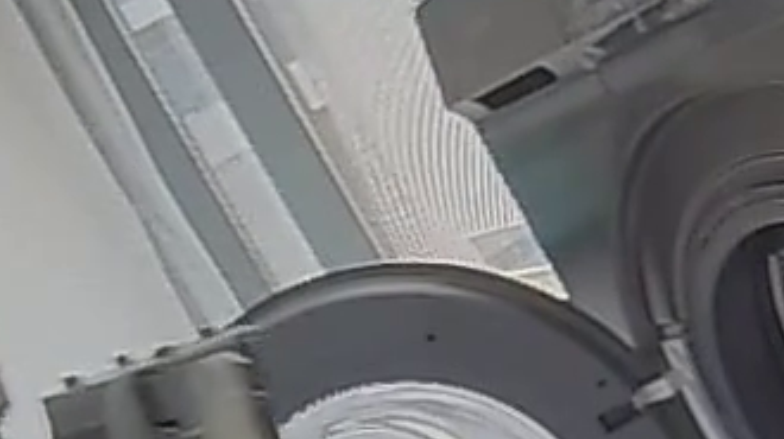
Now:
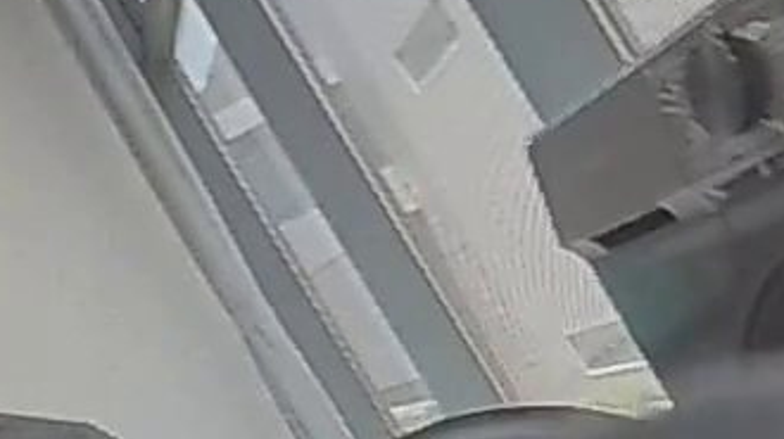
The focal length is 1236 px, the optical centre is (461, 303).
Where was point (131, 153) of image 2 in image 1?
[32, 36]
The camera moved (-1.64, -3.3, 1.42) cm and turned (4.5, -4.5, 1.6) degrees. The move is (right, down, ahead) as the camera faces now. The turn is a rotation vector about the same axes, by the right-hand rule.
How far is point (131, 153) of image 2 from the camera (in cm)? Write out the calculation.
Same point in image 1: (32, 36)
Lens distortion: too large to triangulate
Depth ≈ 463.2 cm
